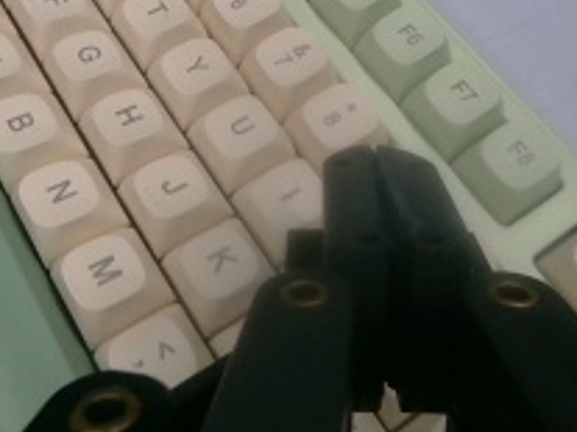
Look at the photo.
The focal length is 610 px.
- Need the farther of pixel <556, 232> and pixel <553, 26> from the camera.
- pixel <553, 26>
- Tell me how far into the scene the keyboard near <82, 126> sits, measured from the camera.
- 0.131 metres
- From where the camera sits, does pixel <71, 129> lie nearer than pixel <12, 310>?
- no
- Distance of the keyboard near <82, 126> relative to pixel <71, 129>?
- 0.002 metres
